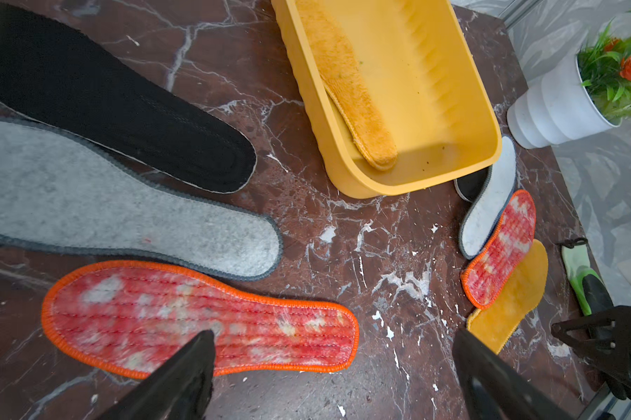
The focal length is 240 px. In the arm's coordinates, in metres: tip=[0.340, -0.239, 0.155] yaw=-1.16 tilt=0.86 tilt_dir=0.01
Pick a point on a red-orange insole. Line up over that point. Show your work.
Red-orange insole: at (182, 319)
Spot straight below the gripper: (273, 311)
Gap right in the image ≈ -0.070 m
Gap up in the image ≈ -0.003 m
Image right, in the arm's axes = (cos(yaw), sin(yaw)) = (cos(-1.16), sin(-1.16)) = (0.399, -0.917)
Image up, in the arm's axes = (-sin(yaw), cos(yaw)) = (0.917, 0.399)
Move = gap right × image right + gap up × image up = -0.070 × (0.399, -0.917) + (-0.003) × (0.917, 0.399) = (-0.031, 0.063) m
Goal = tip + move = (0.340, -0.239) + (-0.031, 0.063) = (0.309, -0.176) m
Length of the move = √((-0.031)² + 0.063²) = 0.070 m
Lined up already (within 0.02 m)? 0.070 ≥ 0.02, so no
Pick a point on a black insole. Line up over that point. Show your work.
Black insole: at (128, 109)
Spot straight below the gripper: (273, 311)
Gap right in the image ≈ -0.135 m
Gap up in the image ≈ 0.156 m
Image right, in the arm's axes = (cos(yaw), sin(yaw)) = (cos(-1.16), sin(-1.16)) = (0.399, -0.917)
Image up, in the arm's axes = (-sin(yaw), cos(yaw)) = (0.917, 0.399)
Move = gap right × image right + gap up × image up = -0.135 × (0.399, -0.917) + 0.156 × (0.917, 0.399) = (0.089, 0.186) m
Goal = tip + move = (0.340, -0.239) + (0.089, 0.186) = (0.429, -0.053) m
Length of the move = √(0.089² + 0.186²) = 0.206 m
Lined up already (within 0.02 m)? 0.206 ≥ 0.02, so no
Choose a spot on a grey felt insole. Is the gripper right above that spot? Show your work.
Grey felt insole: at (128, 203)
Spot straight below the gripper: (273, 311)
Gap right in the image ≈ -0.120 m
Gap up in the image ≈ 0.080 m
Image right, in the arm's axes = (cos(yaw), sin(yaw)) = (cos(-1.16), sin(-1.16)) = (0.399, -0.917)
Image up, in the arm's axes = (-sin(yaw), cos(yaw)) = (0.917, 0.399)
Move = gap right × image right + gap up × image up = -0.120 × (0.399, -0.917) + 0.080 × (0.917, 0.399) = (0.025, 0.142) m
Goal = tip + move = (0.340, -0.239) + (0.025, 0.142) = (0.365, -0.097) m
Length of the move = √(0.025² + 0.142²) = 0.144 m
Lined up (within 0.02 m)? 0.144 ≥ 0.02, so no
